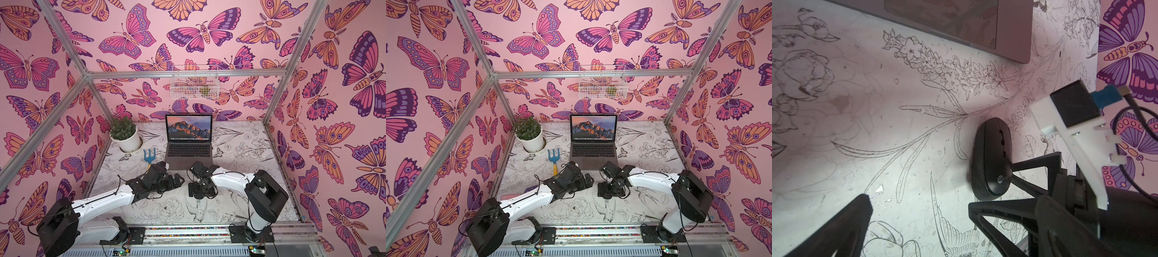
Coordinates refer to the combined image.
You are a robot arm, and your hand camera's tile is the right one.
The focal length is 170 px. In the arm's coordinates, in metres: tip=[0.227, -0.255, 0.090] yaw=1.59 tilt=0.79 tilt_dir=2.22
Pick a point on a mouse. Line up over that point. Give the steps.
Mouse: at (991, 159)
Going straight down, the gripper lands at: (899, 164)
Offset right in the image: about 0.098 m
Offset up in the image: about -0.011 m (measured parallel to the ground, though from here the point appears above the landing spot)
Image right, in the arm's axes = (cos(yaw), sin(yaw)) = (cos(1.59), sin(1.59)) = (-0.019, 1.000)
Image up, in the arm's axes = (-sin(yaw), cos(yaw)) = (-1.000, -0.019)
Move = offset right * image right + offset up * image up = 0.098 * (-0.019, 1.000) + (-0.011) * (-1.000, -0.019) = (0.009, 0.098) m
New position = tip + move = (0.227, -0.255) + (0.009, 0.098) = (0.236, -0.157) m
Distance to move = sqrt(0.009^2 + 0.098^2) = 0.098 m
Lined up to begin with (within 0.02 m)? 0.098 >= 0.02, so no
